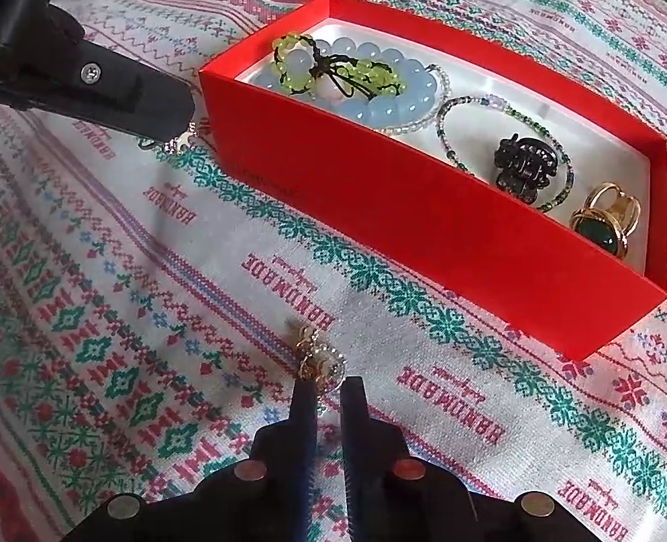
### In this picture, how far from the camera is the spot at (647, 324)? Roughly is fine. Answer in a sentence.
I'd estimate 14 centimetres.

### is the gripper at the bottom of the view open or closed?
slightly open

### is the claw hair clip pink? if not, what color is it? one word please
black

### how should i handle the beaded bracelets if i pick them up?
lift them gently without tugging so the strings don't snap.

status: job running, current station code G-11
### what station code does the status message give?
the status message gives station code G-11.

